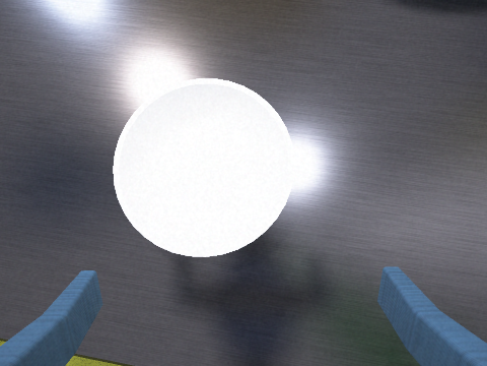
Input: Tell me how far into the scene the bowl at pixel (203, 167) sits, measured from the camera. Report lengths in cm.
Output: about 17.3cm
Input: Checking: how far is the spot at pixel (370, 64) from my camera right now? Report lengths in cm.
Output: about 18.4cm
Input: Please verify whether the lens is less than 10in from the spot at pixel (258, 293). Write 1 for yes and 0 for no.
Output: 1
